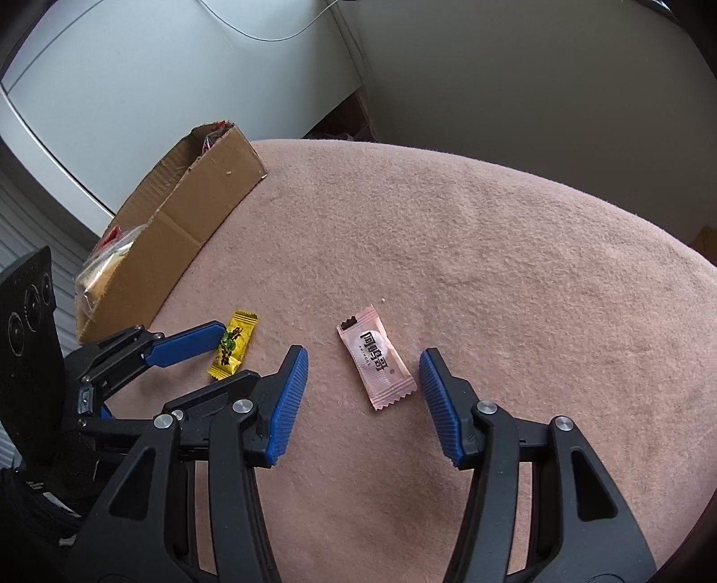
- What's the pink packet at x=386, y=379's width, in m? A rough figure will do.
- 0.02 m
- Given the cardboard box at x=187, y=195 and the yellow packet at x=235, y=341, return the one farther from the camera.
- the cardboard box
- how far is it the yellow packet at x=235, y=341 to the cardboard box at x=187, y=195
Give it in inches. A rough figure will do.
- 5 in
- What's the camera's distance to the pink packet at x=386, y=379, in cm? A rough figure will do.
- 12 cm
